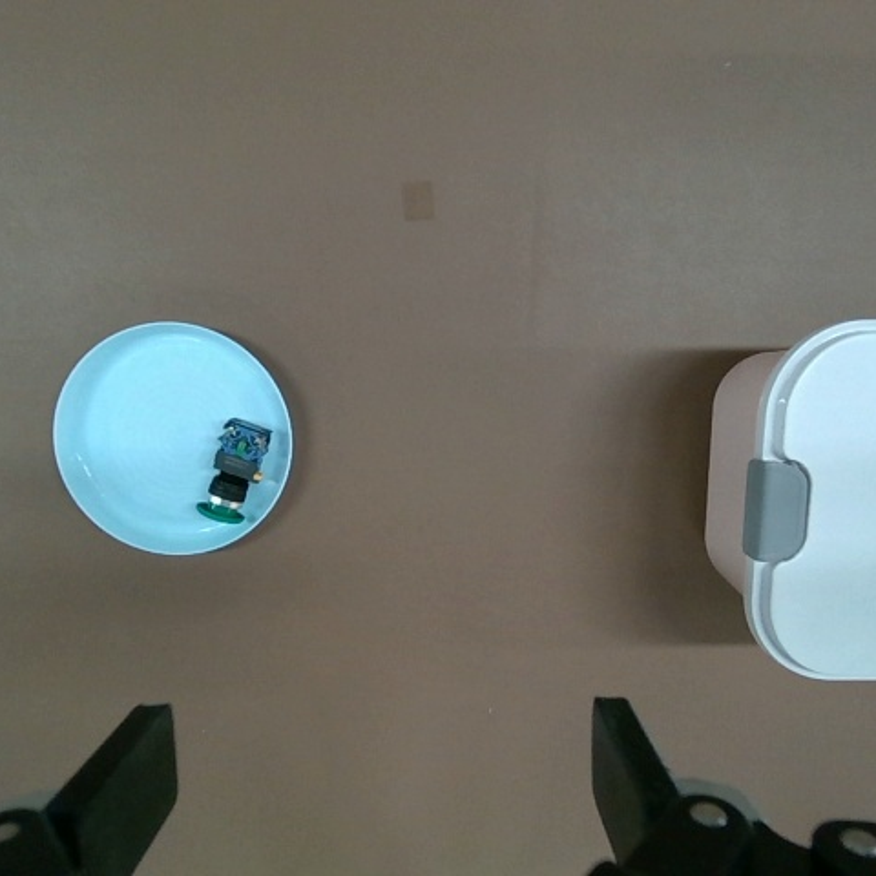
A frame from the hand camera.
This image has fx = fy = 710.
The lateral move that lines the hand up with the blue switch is 142 millimeters to the left.
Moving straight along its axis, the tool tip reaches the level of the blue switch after 384 millimeters.
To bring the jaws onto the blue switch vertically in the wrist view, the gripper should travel 9 millimeters up.
